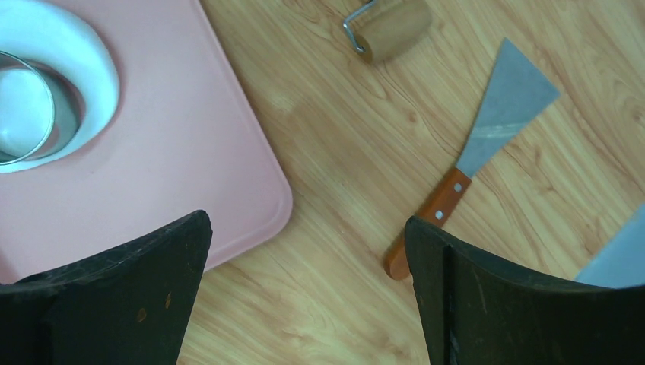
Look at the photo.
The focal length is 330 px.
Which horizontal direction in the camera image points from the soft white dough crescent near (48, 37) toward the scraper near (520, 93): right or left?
right
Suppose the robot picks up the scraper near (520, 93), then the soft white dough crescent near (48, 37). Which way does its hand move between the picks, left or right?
left
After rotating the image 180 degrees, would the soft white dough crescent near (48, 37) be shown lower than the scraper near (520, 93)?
yes
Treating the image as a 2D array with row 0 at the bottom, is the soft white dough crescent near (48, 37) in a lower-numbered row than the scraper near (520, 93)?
no
